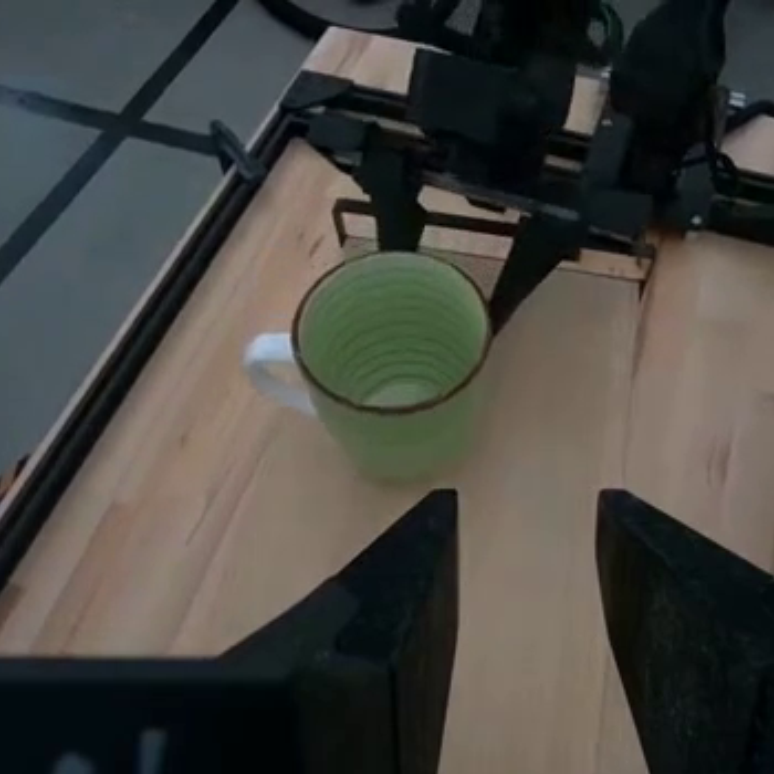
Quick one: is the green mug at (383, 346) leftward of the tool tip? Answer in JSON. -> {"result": true}
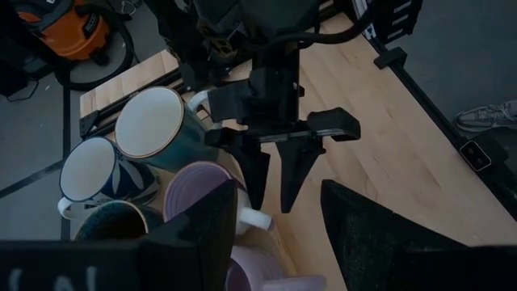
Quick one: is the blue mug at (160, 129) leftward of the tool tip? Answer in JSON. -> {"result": true}
